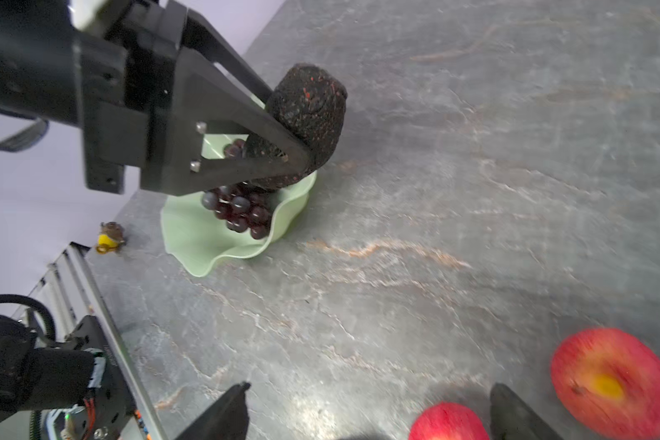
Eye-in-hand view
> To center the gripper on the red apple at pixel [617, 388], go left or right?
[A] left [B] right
B
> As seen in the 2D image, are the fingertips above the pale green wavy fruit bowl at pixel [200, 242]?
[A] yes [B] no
B
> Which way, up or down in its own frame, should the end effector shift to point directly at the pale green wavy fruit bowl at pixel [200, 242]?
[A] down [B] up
A
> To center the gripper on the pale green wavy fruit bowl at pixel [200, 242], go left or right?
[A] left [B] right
A
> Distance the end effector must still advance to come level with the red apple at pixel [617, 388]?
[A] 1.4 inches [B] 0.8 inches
A
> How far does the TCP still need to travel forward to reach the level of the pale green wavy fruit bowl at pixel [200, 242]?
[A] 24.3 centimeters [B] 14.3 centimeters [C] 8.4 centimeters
A
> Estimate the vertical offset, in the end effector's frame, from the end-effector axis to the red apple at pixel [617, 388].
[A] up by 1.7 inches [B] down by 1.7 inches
B
